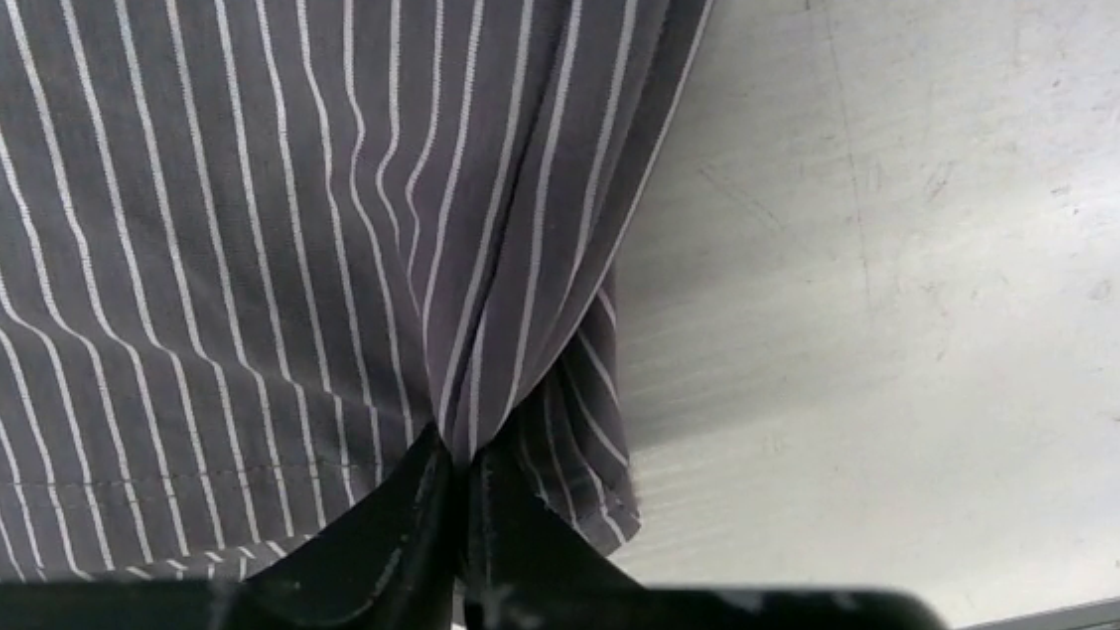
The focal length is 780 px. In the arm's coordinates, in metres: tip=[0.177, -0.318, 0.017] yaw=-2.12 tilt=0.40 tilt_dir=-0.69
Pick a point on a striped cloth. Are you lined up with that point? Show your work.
Striped cloth: pixel (259, 156)
Going straight down, the gripper lands at: (470, 428)
Error right in the image ≈ -0.033 m
Error up in the image ≈ 0.054 m
Image right, in the arm's axes = (cos(yaw), sin(yaw)) = (cos(-2.12), sin(-2.12)) = (-0.522, -0.853)
Image up, in the arm's axes = (-sin(yaw), cos(yaw)) = (0.853, -0.522)
Move = error right × image right + error up × image up = -0.033 × (-0.522, -0.853) + 0.054 × (0.853, -0.522) = (0.063, 0.000) m
Target = tip + move = (0.177, -0.318) + (0.063, 0.000) = (0.240, -0.318) m
Distance to move = √(0.063² + 0.000²) = 0.063 m
Lined up (within 0.02 m)? 0.063 ≥ 0.02, so no
